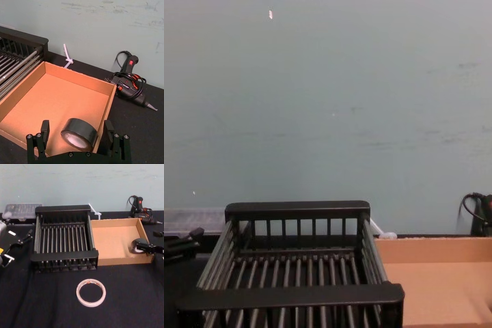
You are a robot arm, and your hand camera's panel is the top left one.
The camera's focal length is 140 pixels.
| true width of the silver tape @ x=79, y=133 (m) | 0.054 |
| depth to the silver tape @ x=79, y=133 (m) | 0.202 |
